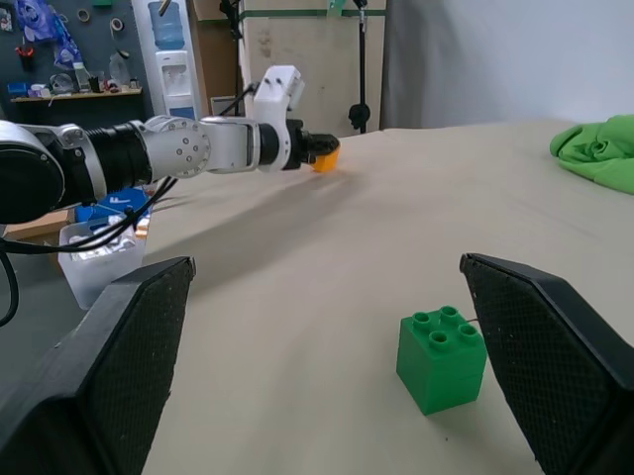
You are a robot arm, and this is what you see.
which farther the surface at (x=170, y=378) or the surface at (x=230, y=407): the surface at (x=230, y=407)
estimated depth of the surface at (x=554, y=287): 7.2 cm
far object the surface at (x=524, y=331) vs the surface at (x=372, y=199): the surface at (x=372, y=199)
